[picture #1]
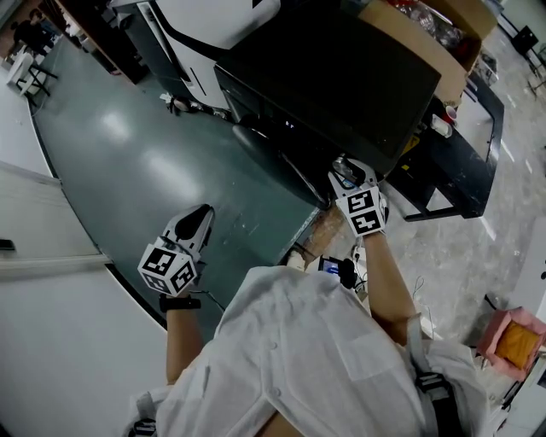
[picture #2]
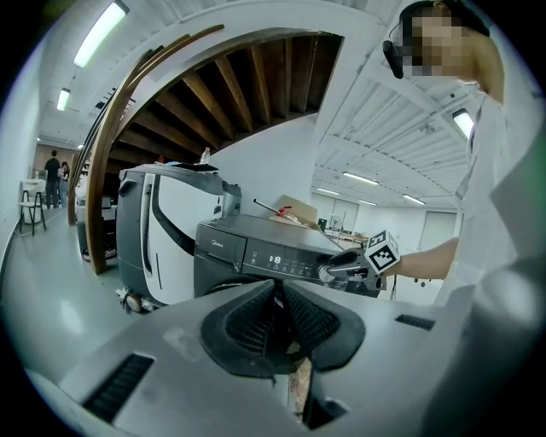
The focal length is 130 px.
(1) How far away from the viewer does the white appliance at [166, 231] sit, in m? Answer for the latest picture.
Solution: approx. 0.56 m
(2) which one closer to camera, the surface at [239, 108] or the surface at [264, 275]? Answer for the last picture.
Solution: the surface at [264, 275]
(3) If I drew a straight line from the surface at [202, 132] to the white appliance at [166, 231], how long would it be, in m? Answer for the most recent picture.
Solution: approx. 1.29 m
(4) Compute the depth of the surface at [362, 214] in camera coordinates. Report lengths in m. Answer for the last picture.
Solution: approx. 5.62 m
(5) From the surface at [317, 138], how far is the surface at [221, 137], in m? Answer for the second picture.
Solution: approx. 1.52 m
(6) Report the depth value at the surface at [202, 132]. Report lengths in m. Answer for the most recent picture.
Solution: approx. 1.22 m
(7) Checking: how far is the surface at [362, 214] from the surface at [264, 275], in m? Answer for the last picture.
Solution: approx. 6.79 m
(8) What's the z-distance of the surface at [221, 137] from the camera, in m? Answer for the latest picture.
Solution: approx. 1.57 m
